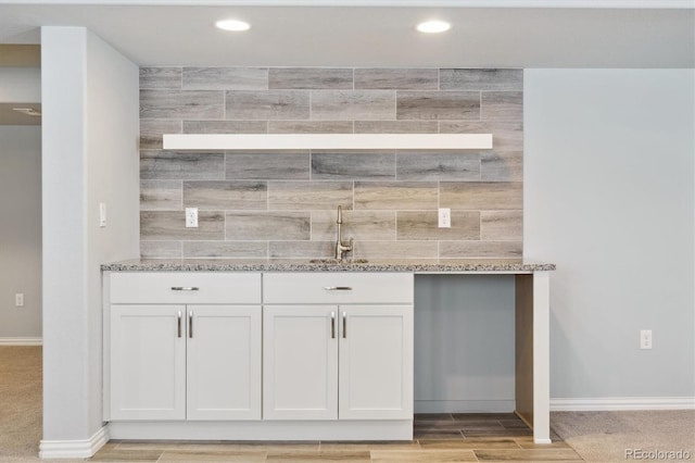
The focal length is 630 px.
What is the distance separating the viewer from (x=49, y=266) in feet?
9.59

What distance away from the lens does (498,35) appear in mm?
3008

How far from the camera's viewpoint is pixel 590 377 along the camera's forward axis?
3.74 metres

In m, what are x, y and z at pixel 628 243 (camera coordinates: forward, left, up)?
(3.75, -1.68, -0.07)

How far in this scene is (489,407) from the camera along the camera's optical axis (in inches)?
146

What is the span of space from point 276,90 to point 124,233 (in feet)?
3.91

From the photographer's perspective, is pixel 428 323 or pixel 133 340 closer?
pixel 133 340

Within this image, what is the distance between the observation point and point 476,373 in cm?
372

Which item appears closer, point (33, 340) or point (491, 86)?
point (491, 86)

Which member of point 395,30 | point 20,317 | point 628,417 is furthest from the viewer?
point 20,317

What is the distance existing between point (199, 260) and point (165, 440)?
40.6 inches

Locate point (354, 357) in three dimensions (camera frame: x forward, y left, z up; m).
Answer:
(3.11, -0.04, -0.62)

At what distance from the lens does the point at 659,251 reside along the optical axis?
148 inches

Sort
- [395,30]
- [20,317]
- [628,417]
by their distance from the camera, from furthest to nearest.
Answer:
[20,317], [628,417], [395,30]

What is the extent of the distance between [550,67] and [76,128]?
262 centimetres

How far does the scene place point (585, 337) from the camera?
3.74m

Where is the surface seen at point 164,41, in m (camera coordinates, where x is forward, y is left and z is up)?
(3.15, 0.92, 0.95)

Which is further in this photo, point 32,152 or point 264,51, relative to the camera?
point 32,152

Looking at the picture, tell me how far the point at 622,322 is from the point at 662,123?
121 cm

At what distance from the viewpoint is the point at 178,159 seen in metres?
3.71

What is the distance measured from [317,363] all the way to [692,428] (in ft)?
6.79

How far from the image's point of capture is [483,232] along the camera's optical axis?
3.72 meters

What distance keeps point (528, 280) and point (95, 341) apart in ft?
7.32
